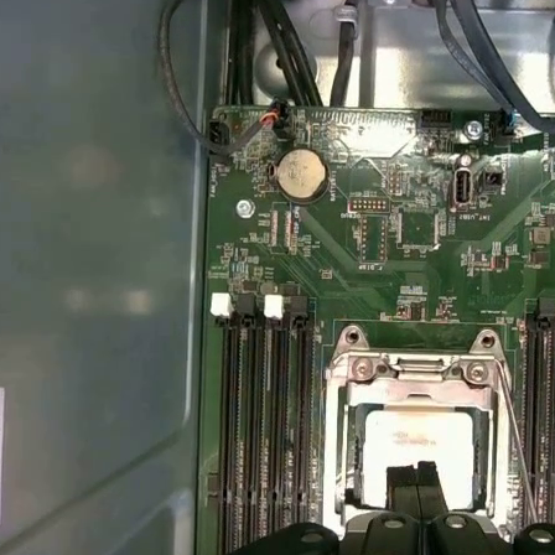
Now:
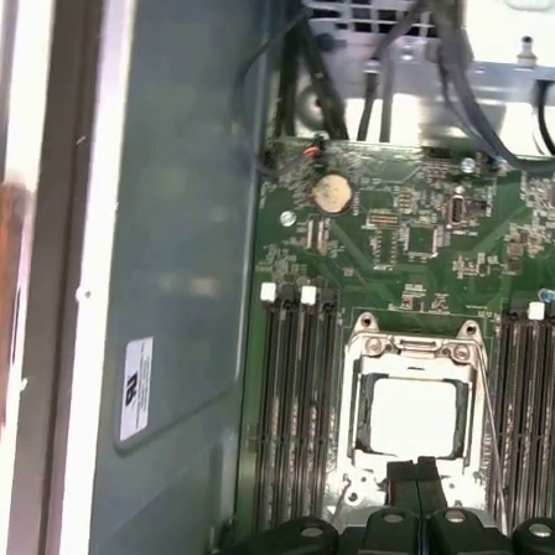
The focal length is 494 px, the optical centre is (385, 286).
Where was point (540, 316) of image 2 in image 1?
out of view
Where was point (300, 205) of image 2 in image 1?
[261, 191]
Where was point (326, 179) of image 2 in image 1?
[292, 155]
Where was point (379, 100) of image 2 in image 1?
[357, 58]
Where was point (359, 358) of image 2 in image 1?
[345, 385]
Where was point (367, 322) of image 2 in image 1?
[353, 338]
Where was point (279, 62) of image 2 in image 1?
[229, 15]
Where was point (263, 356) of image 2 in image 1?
[221, 387]
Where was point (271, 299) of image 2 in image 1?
[226, 313]
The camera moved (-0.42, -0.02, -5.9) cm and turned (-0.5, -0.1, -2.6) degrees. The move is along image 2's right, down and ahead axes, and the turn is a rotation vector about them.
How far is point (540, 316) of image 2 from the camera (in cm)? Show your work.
Match in image 1: out of view, so can't triangulate
Depth ≈ 24.4 cm
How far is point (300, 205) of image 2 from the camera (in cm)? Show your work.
Match in image 1: (261, 191)
Lens distortion: small
Without the rotation = (261, 191) rotated by (0.5, 0.1, 2.6) degrees = (266, 181)
Parallax in x = 266 - 300 = -34 px
Pixels from centre = 266 - 385 = -119 px
Depth = (focal length × move right - pixels from centre × move ahead) / parallax = (494 × (-0.42) - (-119) × (-5.9)) / (-34) = (-207.48 - 702.1) / (-34) = -909.58 / (-34) = 26.8 cm
